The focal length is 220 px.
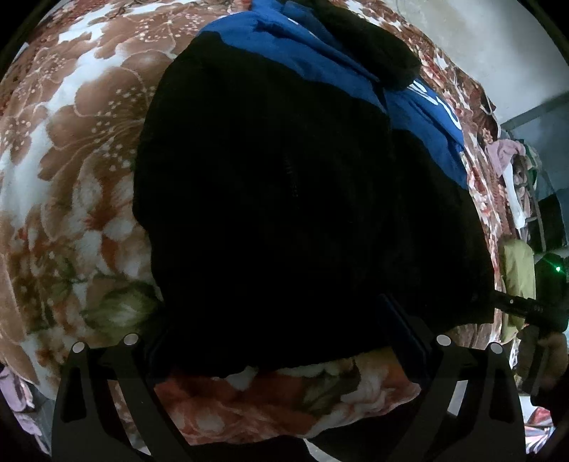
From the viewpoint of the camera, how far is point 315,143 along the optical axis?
16.9 centimetres

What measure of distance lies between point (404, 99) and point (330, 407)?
1.431 ft

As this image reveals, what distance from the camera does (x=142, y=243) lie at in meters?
0.11

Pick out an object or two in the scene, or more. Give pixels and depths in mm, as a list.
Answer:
- blue garment (437, 107): 316 mm
- black garment (284, 213): 138 mm

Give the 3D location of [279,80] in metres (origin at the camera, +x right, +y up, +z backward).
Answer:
(-0.009, 0.149, -0.173)

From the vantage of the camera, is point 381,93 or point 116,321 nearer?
point 116,321

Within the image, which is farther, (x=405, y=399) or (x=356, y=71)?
(x=356, y=71)

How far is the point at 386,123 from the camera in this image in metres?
0.24

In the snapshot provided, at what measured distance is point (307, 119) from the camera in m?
0.17

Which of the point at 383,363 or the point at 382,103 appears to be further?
the point at 382,103

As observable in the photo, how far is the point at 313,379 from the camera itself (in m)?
0.12

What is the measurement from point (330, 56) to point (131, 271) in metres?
0.35

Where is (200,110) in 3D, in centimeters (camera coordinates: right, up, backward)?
(-6.3, 8.9, -12.9)

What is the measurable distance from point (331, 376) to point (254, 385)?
53 millimetres

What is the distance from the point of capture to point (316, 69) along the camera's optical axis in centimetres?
20.9

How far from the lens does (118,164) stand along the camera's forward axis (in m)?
0.11

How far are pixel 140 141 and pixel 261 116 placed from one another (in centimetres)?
9.2

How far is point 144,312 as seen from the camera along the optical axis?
105mm
